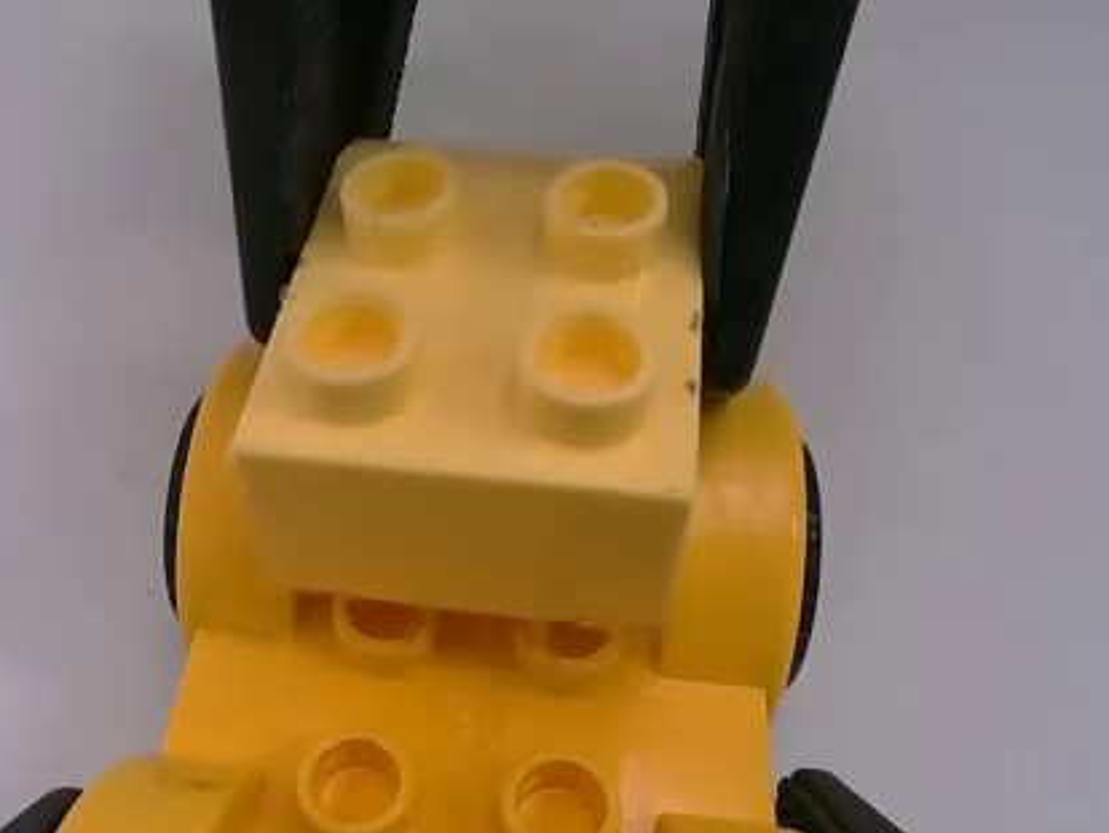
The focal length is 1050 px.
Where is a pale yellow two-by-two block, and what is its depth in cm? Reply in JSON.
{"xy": [464, 491], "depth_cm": 7.4}
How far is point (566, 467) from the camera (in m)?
0.073
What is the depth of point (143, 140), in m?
0.175
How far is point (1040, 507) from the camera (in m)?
0.127
